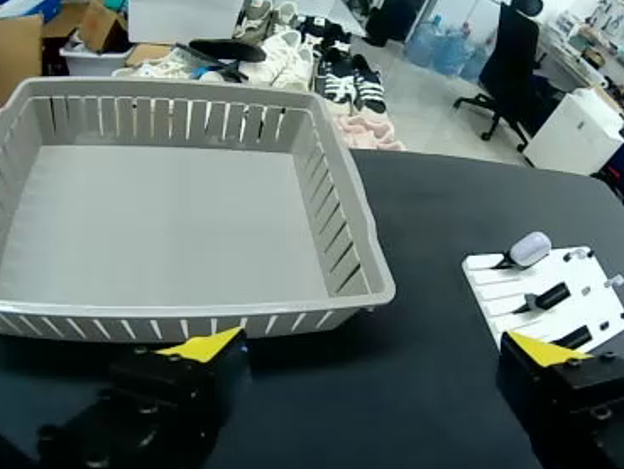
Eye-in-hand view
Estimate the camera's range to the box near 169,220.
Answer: Approx. 31.5 cm.
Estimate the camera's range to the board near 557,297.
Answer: Approx. 33.1 cm.
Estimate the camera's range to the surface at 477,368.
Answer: Approx. 29.9 cm.
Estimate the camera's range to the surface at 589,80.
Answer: Approx. 206.0 cm.
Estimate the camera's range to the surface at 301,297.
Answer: Approx. 30.7 cm.
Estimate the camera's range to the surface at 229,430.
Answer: Approx. 22.2 cm.
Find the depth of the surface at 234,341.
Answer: Approx. 10.5 cm.
